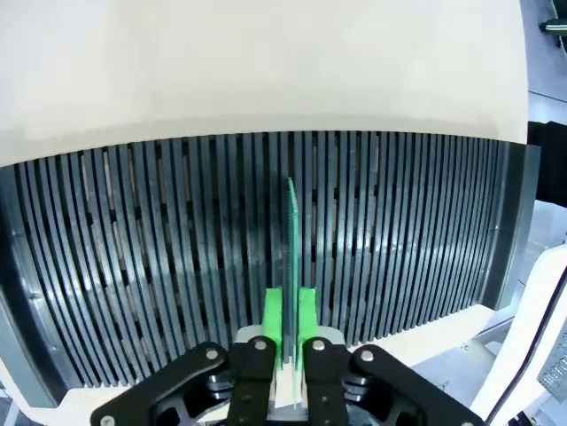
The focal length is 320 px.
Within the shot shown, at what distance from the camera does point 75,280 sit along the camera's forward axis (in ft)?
0.57

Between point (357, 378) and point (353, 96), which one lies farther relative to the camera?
point (353, 96)

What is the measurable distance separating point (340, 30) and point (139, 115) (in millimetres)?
152

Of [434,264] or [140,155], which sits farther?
[434,264]

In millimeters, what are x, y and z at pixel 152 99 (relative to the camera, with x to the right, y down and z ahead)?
(-83, -76, 178)

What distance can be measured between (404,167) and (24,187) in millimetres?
261

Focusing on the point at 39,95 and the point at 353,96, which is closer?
the point at 39,95

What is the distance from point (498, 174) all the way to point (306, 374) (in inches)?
10.98

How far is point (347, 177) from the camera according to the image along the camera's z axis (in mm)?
213

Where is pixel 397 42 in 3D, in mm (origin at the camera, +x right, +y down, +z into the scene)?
(90, -142, 213)

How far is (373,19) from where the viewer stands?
0.664 feet

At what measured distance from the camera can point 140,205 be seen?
17.6cm

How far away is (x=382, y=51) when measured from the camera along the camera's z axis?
0.697ft

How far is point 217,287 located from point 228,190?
0.214 ft

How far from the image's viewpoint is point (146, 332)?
0.653 feet

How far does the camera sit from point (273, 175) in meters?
0.20

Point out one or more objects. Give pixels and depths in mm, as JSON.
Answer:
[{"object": "black rack", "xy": [133, 266], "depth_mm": 185}]

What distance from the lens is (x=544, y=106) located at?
142.2 centimetres
